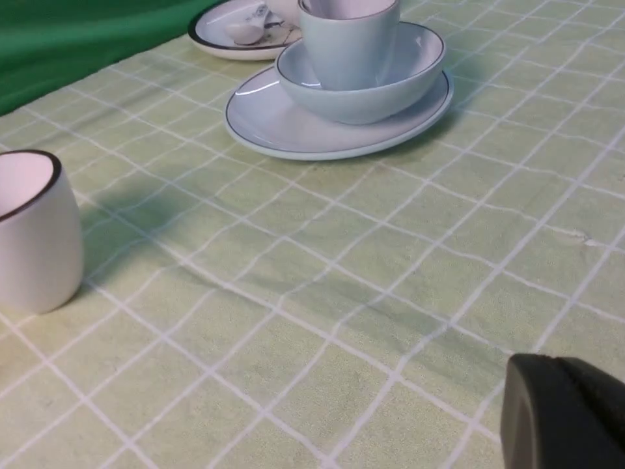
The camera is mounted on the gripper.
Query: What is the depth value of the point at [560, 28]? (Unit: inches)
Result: 21.5 in
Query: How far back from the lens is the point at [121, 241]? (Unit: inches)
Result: 15.2 in
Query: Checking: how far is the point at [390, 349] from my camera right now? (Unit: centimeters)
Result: 28.5 cm
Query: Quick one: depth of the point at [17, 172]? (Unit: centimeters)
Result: 33.8 cm
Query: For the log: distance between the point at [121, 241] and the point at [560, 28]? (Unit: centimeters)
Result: 43.6 cm
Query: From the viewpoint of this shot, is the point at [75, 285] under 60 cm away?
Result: yes
